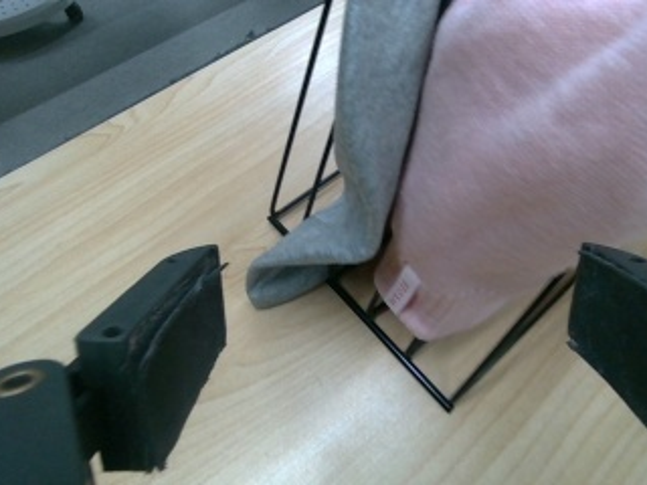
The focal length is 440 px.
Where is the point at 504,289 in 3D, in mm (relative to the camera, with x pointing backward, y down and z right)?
(-170, 19, 72)

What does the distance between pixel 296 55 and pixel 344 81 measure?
0.267 m

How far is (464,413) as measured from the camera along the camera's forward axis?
21.6cm

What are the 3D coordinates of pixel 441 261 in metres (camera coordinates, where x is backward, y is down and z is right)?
(-0.165, 0.007, 0.045)

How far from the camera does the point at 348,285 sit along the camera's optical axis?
259mm

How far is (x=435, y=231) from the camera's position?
157 mm

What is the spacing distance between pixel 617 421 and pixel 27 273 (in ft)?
1.147

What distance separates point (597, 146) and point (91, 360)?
112mm

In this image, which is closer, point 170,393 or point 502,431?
point 170,393

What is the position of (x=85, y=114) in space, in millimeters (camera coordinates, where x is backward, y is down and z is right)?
(-1280, -364, -670)

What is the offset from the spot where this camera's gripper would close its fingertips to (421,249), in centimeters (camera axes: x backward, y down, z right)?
(-5.7, -0.5, 2.2)

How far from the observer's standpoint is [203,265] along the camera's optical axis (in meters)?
0.090

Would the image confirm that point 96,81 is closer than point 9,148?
No

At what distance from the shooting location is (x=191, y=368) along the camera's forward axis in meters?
0.082

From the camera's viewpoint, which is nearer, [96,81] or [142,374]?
[142,374]

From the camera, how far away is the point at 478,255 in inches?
5.94

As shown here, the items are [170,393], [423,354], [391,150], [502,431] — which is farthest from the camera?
[423,354]

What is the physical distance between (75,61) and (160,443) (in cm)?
164.5

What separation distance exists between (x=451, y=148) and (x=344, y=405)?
14.7 centimetres

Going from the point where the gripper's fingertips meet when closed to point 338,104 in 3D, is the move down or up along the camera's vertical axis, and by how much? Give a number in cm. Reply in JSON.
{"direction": "up", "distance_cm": 5.4}

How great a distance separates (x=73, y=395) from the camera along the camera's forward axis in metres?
0.064

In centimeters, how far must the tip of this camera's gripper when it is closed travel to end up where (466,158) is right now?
4.8

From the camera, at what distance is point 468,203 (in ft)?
0.453

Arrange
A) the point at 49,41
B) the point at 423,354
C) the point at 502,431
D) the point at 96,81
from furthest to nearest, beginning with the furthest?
the point at 49,41 > the point at 96,81 > the point at 423,354 > the point at 502,431

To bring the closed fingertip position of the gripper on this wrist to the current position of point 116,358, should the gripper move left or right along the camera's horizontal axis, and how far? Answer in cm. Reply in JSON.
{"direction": "left", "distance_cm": 4.6}

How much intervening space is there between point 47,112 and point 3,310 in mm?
1252

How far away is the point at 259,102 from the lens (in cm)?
35.5
